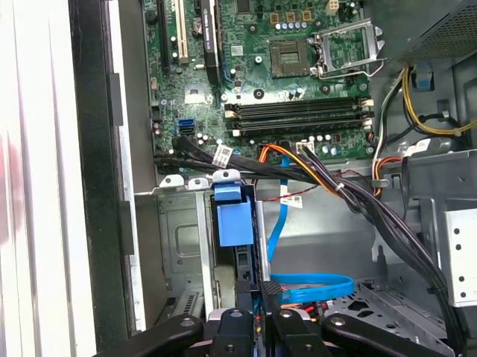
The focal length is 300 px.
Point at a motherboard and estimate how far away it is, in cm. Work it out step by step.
Pixel: (239, 81)
Opposite edges: (149, 79), (367, 79)
Size in the image = 367 − 149 = 218 px
Actual size ≈ 24.3 cm
Depth = focal length × actual size ÷ size in the image = 300 × 24.3 ÷ 218 = 33.4 cm
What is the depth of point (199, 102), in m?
0.328
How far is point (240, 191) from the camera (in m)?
0.187
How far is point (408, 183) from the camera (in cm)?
26.2
